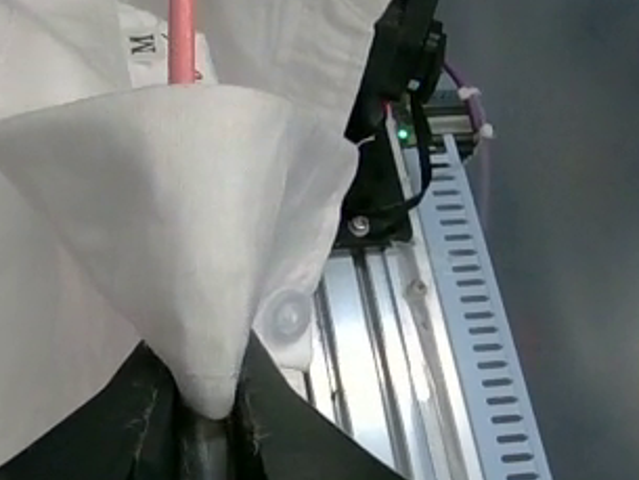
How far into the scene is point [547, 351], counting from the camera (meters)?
Roughly 0.520 meters

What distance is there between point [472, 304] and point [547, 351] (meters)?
Roughly 0.052 meters

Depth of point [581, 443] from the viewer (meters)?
Roughly 0.497 meters

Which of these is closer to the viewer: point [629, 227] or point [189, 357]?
Point [189, 357]

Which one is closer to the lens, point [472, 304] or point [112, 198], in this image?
Point [112, 198]

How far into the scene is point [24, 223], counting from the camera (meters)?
Roughly 0.482 meters

